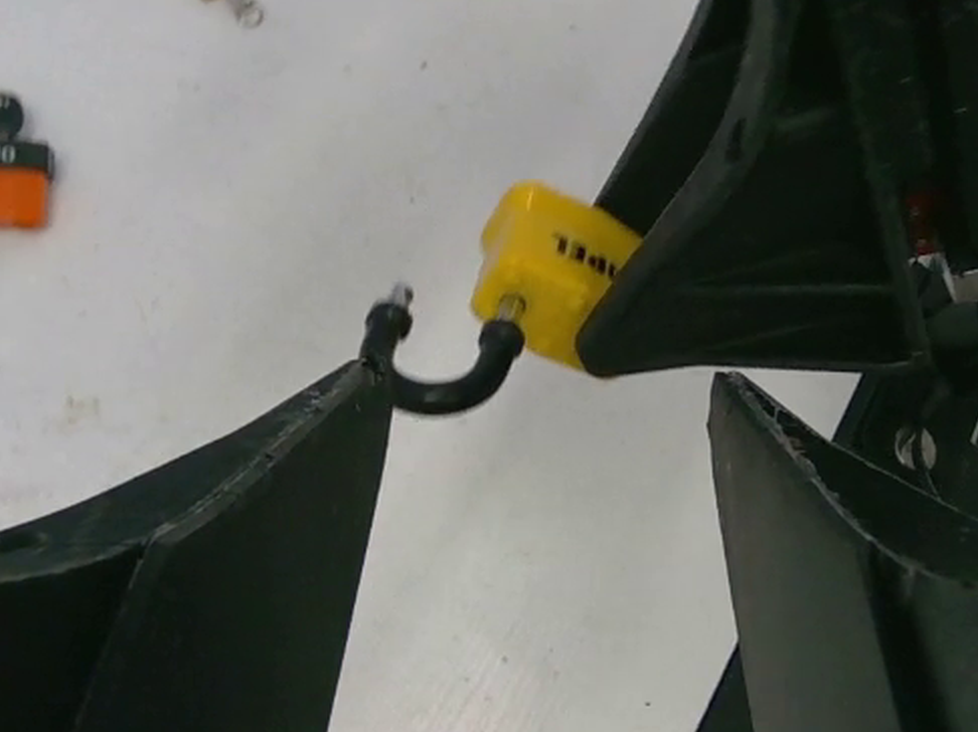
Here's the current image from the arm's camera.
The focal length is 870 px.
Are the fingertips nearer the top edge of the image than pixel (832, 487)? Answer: Yes
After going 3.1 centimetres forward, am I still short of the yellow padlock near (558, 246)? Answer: Yes
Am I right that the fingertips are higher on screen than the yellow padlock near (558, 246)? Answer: No
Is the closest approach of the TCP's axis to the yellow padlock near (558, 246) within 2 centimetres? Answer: No
